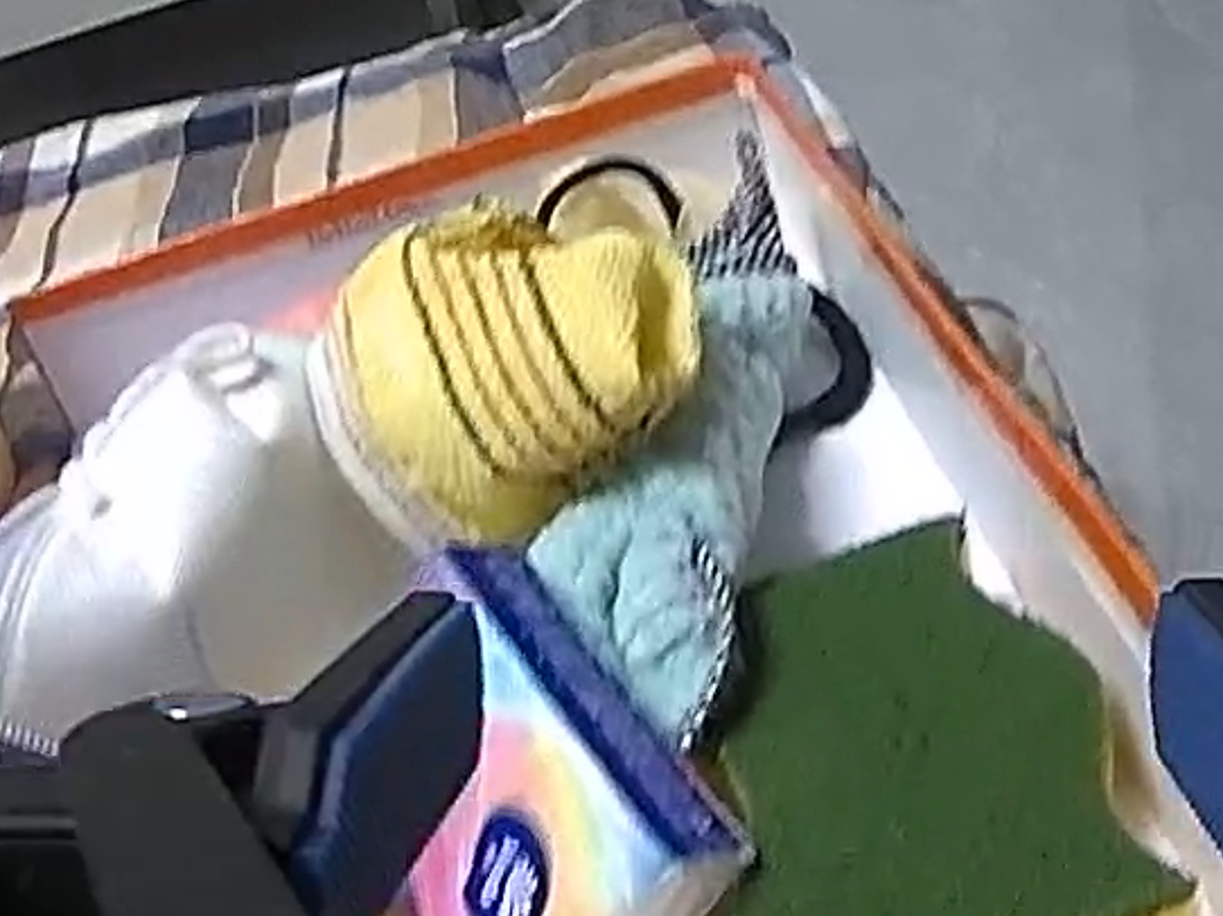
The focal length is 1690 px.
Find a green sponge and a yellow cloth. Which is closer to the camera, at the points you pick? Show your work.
Green sponge: pixel (942, 890), depth ≈ 24.0 cm
Yellow cloth: pixel (490, 362), depth ≈ 30.6 cm
Compare the depths: 24.0 < 30.6
Closer: green sponge
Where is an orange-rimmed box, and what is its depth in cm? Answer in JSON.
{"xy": [942, 443], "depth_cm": 35.3}
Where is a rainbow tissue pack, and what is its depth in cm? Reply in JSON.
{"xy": [578, 860], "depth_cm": 24.1}
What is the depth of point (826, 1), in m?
1.523
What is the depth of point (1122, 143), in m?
1.229
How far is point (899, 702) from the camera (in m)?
0.276
